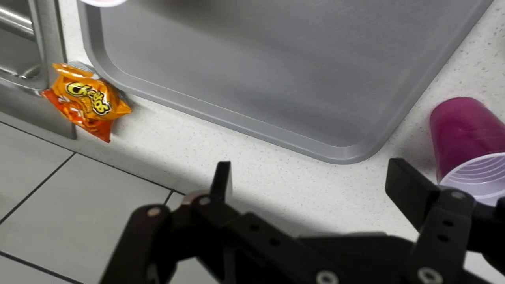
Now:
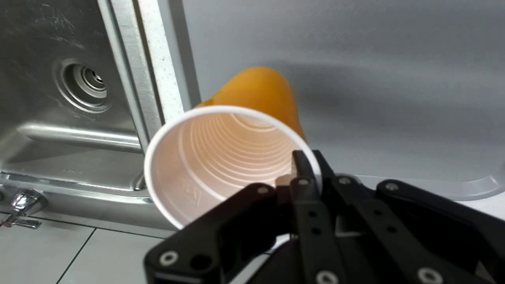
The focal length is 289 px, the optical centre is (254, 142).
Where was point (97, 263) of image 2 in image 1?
out of view
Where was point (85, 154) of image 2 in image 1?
out of view
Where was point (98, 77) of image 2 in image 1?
out of view
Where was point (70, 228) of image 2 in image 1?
out of view
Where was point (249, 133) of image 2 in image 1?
out of view
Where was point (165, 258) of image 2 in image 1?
on the gripper
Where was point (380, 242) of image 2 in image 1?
on the gripper
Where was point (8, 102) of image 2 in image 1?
out of view
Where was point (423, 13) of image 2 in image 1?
out of view
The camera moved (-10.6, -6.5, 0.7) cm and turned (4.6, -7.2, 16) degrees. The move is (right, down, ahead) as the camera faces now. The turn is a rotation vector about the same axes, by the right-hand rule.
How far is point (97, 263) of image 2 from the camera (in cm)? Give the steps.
In image 1: out of view, so can't triangulate
Estimated depth ≈ 55.6 cm
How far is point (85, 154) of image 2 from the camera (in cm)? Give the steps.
In image 1: out of view, so can't triangulate
Estimated depth ≈ 57.2 cm
